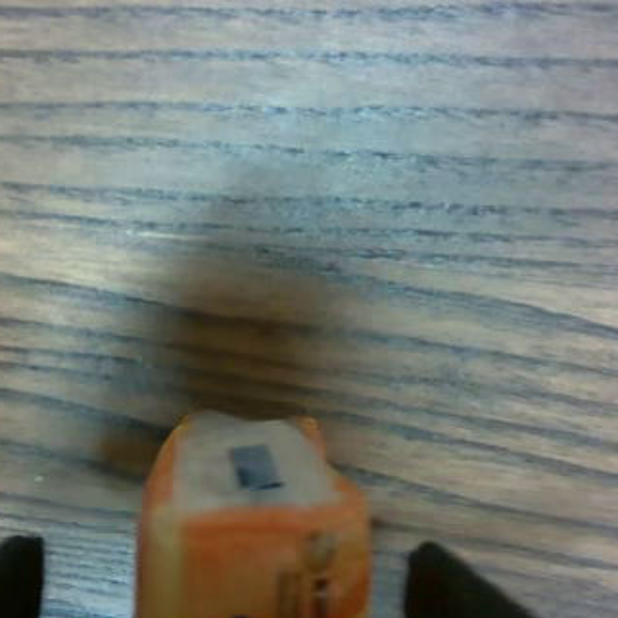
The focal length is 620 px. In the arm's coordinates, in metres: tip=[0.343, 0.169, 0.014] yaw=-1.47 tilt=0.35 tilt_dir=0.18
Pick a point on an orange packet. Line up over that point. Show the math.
Orange packet: pixel (254, 553)
Going straight down, the gripper lands at: (227, 571)
Offset right in the image ≈ 0.003 m
Offset up in the image ≈ 0.015 m
Image right, in the arm's axes = (cos(yaw), sin(yaw)) = (cos(-1.47), sin(-1.47)) = (0.101, -0.995)
Image up, in the arm's axes = (-sin(yaw), cos(yaw)) = (0.995, 0.101)
Move = offset right * image right + offset up * image up = 0.003 * (0.101, -0.995) + 0.015 * (0.995, 0.101) = (0.015, -0.001) m
Goal = tip + move = (0.343, 0.169) + (0.015, -0.001) = (0.358, 0.168) m
Length of the move = sqrt(0.015^2 + (-0.001)^2) = 0.015 m
Lined up already (within 0.02 m)? 0.015 < 0.02, so yes
